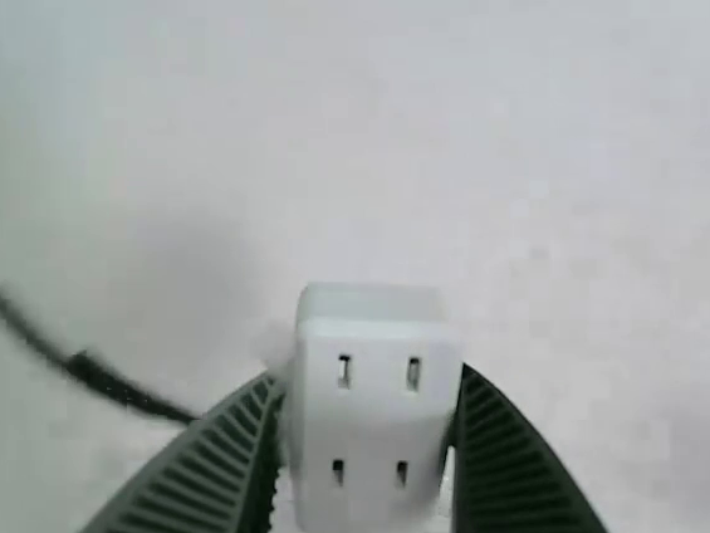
[request] Given the spot at (618, 67) and the spot at (385, 469), return the one farther from the camera. Reply in plain English.
[reply] Of the spot at (618, 67) and the spot at (385, 469), the one sitting further away is the spot at (618, 67).
[request] Of the spot at (458, 218) and the spot at (542, 512), which is a longer way from the camera? Reply in plain English.
[reply] Of the spot at (458, 218) and the spot at (542, 512), the more remote from the camera is the spot at (458, 218).
[request] From the viewpoint of this shot, is the spot at (328, 87) under 10cm away? Yes or no?
[reply] no
